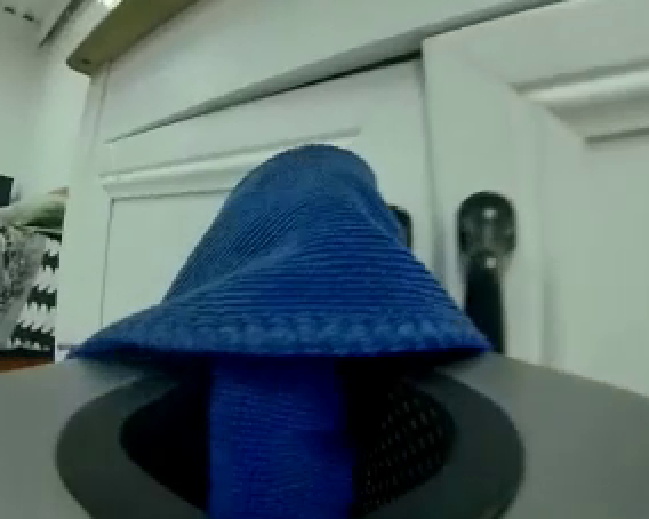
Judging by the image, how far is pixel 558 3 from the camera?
83mm

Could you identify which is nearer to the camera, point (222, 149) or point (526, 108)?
point (526, 108)

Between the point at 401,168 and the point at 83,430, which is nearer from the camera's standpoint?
the point at 83,430

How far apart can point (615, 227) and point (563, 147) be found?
29 millimetres

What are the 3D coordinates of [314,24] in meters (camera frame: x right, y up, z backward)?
(-0.004, 0.108, -0.135)

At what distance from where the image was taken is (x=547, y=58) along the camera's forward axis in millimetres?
88

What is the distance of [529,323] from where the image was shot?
0.100m

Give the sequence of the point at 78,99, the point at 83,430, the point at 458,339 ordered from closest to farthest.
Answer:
the point at 83,430 < the point at 458,339 < the point at 78,99

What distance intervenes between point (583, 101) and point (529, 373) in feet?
0.259

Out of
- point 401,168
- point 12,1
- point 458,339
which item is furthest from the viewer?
point 12,1

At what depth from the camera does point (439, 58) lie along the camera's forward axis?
0.352 feet

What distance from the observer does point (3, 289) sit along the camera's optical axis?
0.452 metres

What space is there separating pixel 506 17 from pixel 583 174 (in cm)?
6.0

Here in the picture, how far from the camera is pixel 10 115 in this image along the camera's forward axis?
247.0cm

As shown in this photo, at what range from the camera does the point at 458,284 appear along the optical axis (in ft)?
0.361

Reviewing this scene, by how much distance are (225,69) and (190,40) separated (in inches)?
2.18

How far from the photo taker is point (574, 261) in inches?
3.69

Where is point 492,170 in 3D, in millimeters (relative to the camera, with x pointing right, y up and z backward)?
(54, 26, -103)

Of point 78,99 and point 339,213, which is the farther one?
point 78,99

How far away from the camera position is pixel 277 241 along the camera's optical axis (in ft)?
0.303

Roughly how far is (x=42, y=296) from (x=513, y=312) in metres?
0.651

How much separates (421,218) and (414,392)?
0.197 ft

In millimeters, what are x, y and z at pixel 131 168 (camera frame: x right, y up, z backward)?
(-139, 59, -221)
